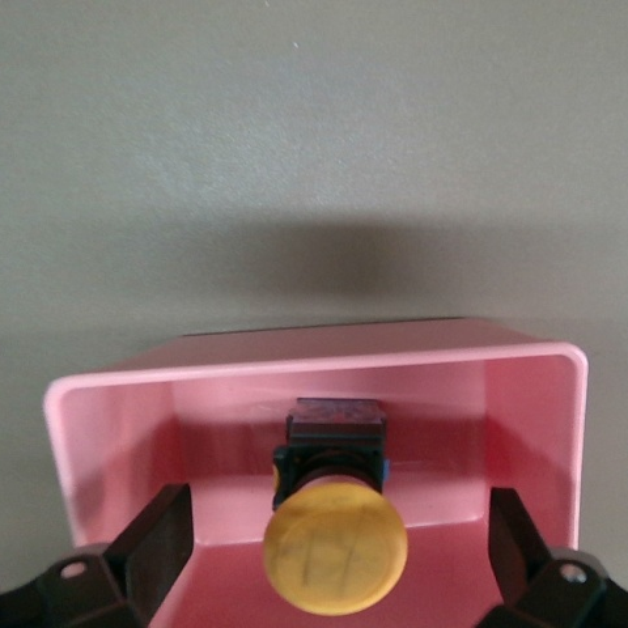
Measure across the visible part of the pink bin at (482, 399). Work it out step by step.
Real span: about 14.4 cm
Edges: (59, 473), (578, 473)
Span in pixels = 578 - 59 = 519 px
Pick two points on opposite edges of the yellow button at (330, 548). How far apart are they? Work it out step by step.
Real span: about 3.7 cm
Edges: (263, 548), (406, 548)
Span in pixels = 406 - 263 = 143 px
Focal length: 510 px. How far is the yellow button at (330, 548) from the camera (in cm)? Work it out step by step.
Distance = focal length * real span / span in pixels = 510 * 3.7 / 143 = 13.2 cm
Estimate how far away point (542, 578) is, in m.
0.103
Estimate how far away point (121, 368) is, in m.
0.137
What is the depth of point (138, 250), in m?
0.191
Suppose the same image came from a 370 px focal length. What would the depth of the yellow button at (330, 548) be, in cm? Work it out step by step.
Distance = focal length * real span / span in pixels = 370 * 3.7 / 143 = 9.6 cm
